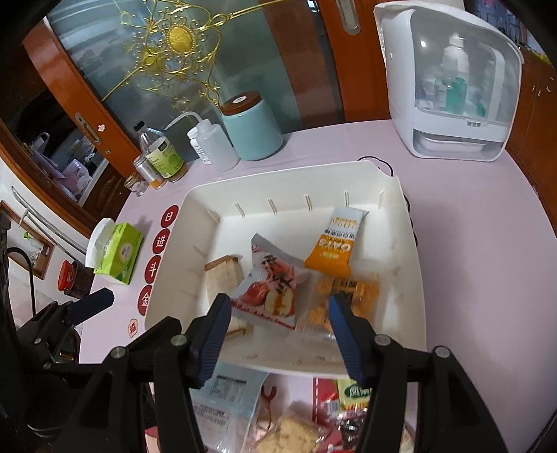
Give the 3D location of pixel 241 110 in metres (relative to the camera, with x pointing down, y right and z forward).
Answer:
(-0.226, -0.072, 0.374)

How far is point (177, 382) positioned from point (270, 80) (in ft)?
1.795

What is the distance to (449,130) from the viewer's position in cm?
24.9

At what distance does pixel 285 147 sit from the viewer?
0.467 meters

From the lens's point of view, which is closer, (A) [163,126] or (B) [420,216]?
(B) [420,216]

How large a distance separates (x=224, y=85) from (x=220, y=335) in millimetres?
525

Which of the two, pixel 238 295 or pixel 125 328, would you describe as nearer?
pixel 238 295

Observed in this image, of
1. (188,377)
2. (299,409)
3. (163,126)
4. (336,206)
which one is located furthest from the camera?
(163,126)

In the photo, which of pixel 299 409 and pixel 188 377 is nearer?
pixel 188 377

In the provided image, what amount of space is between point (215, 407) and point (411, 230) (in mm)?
282

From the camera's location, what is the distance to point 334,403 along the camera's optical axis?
7.21 inches

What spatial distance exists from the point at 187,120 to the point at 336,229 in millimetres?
509

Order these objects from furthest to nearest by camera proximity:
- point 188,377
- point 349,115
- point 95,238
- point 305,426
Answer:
1. point 349,115
2. point 95,238
3. point 305,426
4. point 188,377

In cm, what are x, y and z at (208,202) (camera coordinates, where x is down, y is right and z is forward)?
(-4.2, -12.0, 36.0)

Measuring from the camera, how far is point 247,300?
22.6cm

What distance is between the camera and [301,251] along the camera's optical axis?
1.017 feet

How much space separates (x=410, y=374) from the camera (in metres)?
0.058

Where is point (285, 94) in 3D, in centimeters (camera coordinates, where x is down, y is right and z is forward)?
(-32.5, 1.5, 46.2)

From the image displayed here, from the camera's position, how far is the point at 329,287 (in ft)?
0.749

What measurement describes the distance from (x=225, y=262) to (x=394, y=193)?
0.847 feet

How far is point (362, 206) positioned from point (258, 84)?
1.225 feet

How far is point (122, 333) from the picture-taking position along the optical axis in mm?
325

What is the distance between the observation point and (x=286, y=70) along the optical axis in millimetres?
406
